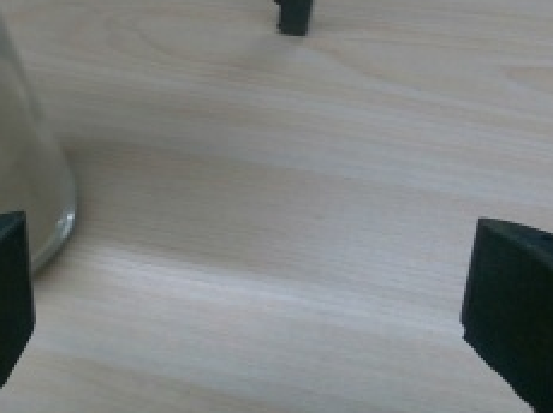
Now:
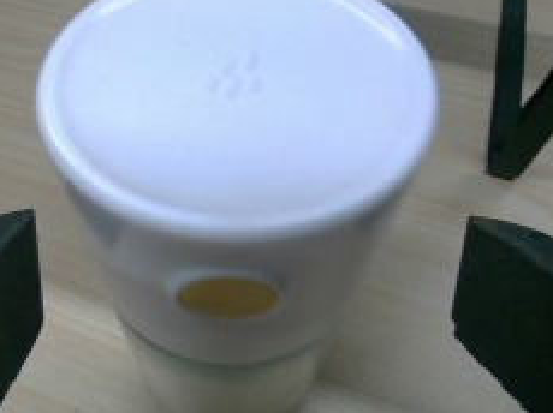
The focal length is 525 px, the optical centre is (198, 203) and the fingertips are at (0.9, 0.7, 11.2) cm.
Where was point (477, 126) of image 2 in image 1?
out of view
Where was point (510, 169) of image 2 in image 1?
[296, 25]
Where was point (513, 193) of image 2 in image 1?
[303, 46]
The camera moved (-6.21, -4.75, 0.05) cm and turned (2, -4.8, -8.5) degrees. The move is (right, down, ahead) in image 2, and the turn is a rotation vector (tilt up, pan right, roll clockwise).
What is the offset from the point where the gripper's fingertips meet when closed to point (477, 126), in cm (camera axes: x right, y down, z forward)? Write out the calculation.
Match in image 1: out of view, so can't triangulate
Depth ≈ 24.7 cm
Right of the camera = (x − centre x) × depth / focal length = (477 − 198) × 24.7 / 525 = 13.1 cm
Down from the camera = (y − centre y) × depth / focal length = (126 − 203) × 24.7 / 525 = -3.6 cm
Offset = (right, down, depth) − fingertips = (13.1, -3.6, 24.7) − (0.9, 0.7, 11.2) = (12.2, -4.3, 13.5) cm
Between the fingers? no
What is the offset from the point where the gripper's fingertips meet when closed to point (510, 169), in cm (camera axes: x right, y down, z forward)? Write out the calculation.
Match in image 1: (296, 25)
Lens distortion: small
Corrected for the turn = (296, 25) rotated by (-2, 4.8, 8.5) degrees = (365, 61)
Parallax in x = 365 − 510 = -145 px
Pixels from centre = 365 − 198 = 167 px
Depth = (focal length × move right − pixels from centre × move ahead) / parallax = (525 × (-6.21) − 167 × 0.05) / (-145) = (-3260.25 − 8.35) / (-145) = -3268.6 / (-145) = 22.5 cm
Right of the camera ≈ 13.5 cm
Down from the camera ≈ -1.5 cm
Offset = (right, down, depth) − fingertips = (13.5, -1.5, 22.5) − (0.9, 0.7, 11.2) = (12.6, -2.2, 11.3) cm
Between the fingers? no
